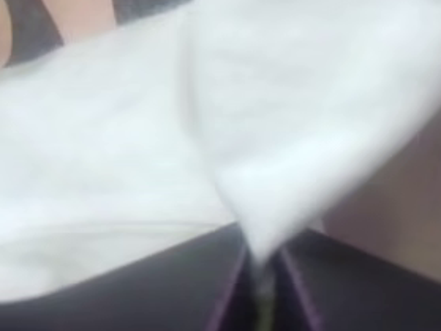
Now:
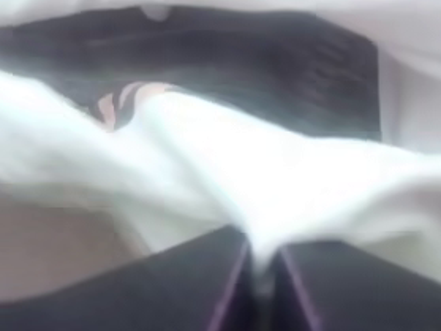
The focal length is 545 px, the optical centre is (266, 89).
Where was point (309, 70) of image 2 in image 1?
out of view
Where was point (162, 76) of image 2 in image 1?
out of view
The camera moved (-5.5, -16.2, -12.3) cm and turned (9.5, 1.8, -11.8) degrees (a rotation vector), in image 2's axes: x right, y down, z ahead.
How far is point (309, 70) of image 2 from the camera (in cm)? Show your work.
Same point in image 1: out of view, so can't triangulate
Depth by eye ≈ 20.5 cm
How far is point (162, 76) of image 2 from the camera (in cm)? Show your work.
Same point in image 1: out of view, so can't triangulate
Depth by eye ≈ 22.8 cm
